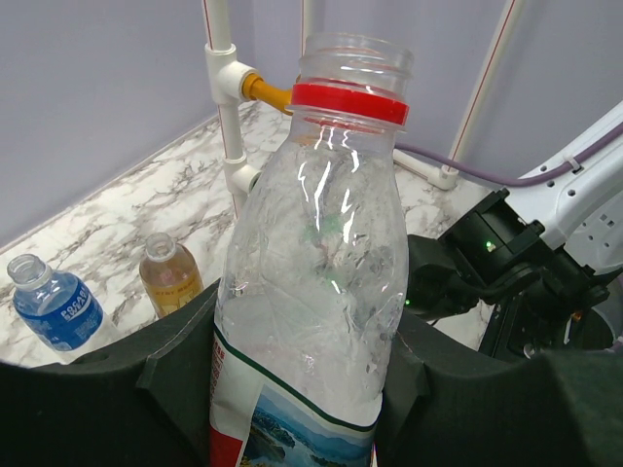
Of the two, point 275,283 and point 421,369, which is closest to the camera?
point 421,369

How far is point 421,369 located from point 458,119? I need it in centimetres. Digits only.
81.9

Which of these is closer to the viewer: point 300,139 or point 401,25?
point 300,139

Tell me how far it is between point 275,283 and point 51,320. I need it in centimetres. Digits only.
38.4

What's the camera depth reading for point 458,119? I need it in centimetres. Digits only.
78.7

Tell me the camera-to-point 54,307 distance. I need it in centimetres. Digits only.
37.1

